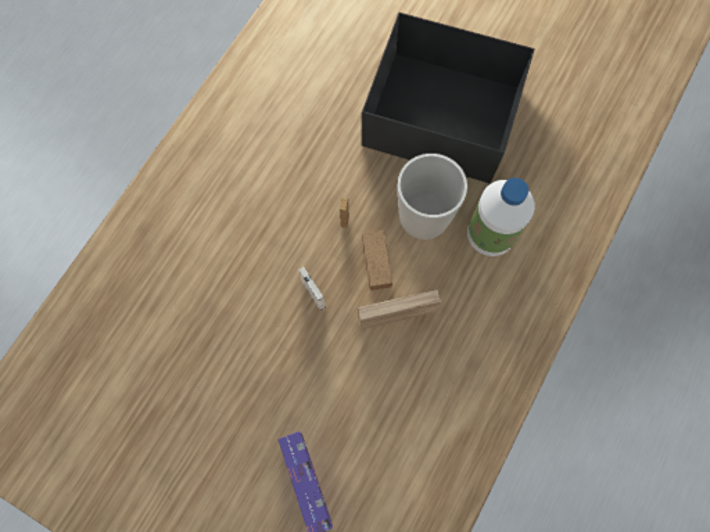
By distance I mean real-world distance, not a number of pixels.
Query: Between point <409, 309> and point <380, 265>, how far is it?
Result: 84mm.
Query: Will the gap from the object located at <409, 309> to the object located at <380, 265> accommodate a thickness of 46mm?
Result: No.
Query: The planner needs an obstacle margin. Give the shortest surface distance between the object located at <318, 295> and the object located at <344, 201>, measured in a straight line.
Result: 87mm.
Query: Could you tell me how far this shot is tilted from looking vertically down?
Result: 17°.
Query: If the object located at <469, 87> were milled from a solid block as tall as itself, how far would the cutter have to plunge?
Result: 93mm.
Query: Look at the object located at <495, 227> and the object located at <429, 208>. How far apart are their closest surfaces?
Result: 19mm.
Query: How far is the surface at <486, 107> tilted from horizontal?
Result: 0°.
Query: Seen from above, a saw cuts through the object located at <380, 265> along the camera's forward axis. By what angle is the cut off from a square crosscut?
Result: 82°.
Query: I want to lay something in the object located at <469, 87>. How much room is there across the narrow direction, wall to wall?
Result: 159mm.
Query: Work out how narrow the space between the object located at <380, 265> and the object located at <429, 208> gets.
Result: 27mm.
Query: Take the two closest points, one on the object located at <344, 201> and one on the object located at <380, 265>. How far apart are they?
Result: 25mm.
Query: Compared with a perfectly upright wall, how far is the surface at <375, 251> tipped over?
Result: 90°.
